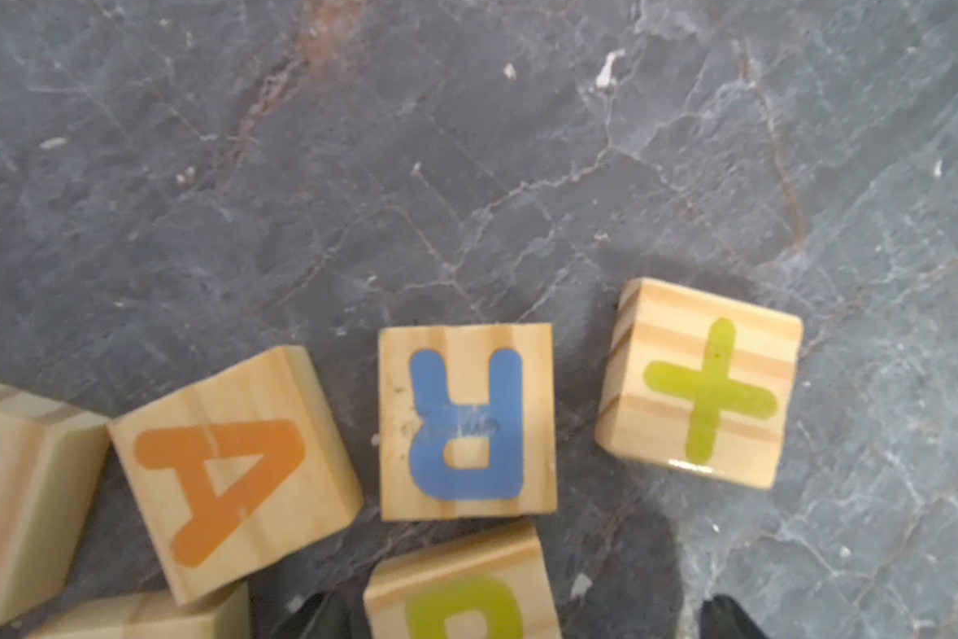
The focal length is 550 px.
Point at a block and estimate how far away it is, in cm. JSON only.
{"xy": [458, 602], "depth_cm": 8.9}
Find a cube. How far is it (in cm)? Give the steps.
Pixel: (469, 460)
Opposite edges: (380, 424), (554, 420)
Size in pixels = √((554 - 380)² + (424 - 420)²) = 174 px
Actual size ≈ 2.9 cm
Distance from the camera = focal length × actual size / size in pixels = 550 × 2.9 / 174 = 9.2 cm
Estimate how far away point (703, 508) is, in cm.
10.8
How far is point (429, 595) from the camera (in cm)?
8.9
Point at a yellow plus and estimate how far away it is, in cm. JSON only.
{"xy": [702, 385], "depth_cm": 9.4}
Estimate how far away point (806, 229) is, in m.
0.11
